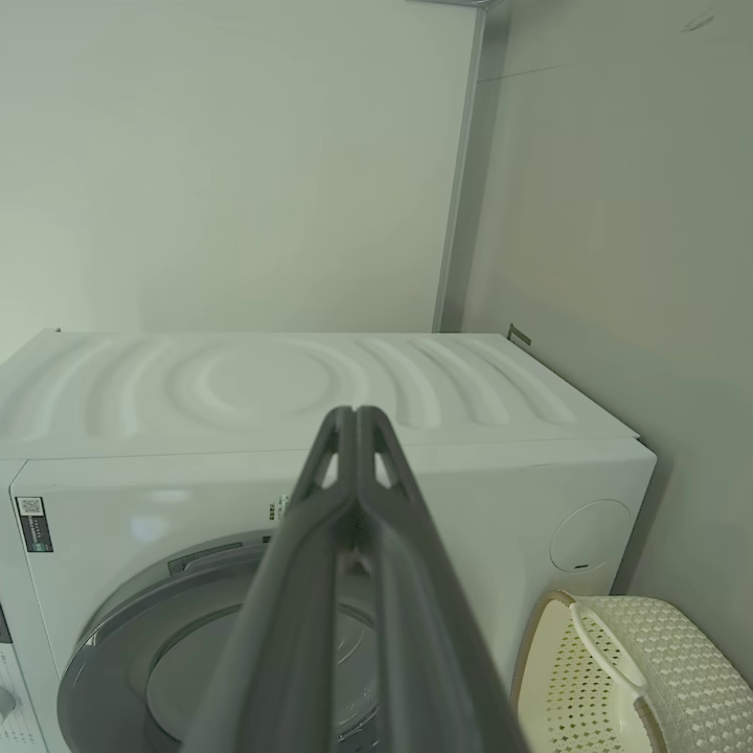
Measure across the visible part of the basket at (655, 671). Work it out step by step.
Physical size: about 22.7 cm
Edges: (516, 671), (736, 671)
Size in pixels = 736 - 516 = 220 px
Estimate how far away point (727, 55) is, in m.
0.510
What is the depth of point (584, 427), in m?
0.624
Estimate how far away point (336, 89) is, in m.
0.936
